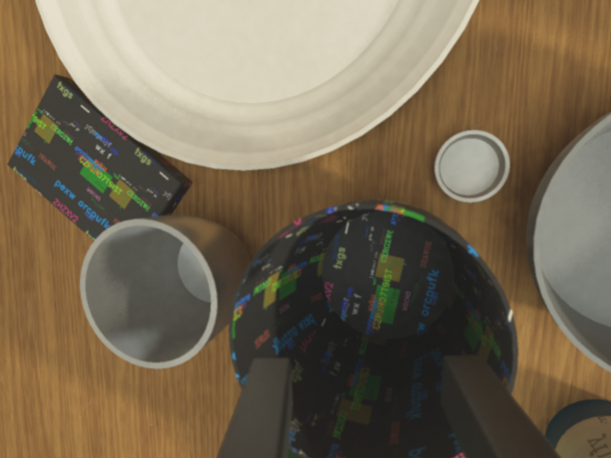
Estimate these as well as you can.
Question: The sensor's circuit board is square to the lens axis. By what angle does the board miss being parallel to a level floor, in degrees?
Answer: 16

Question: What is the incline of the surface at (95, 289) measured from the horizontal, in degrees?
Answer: 90

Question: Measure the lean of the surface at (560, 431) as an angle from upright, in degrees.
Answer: 1

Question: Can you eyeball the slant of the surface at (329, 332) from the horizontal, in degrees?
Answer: 81

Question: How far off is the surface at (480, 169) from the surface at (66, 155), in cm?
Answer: 21.5

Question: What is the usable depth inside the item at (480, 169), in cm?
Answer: 1.0

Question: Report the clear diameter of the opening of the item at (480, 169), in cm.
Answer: 2.8

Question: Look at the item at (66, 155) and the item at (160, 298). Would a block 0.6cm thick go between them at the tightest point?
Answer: yes

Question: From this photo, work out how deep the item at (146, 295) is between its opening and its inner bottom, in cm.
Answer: 5.7

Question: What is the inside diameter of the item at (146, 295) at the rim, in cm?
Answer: 5.7

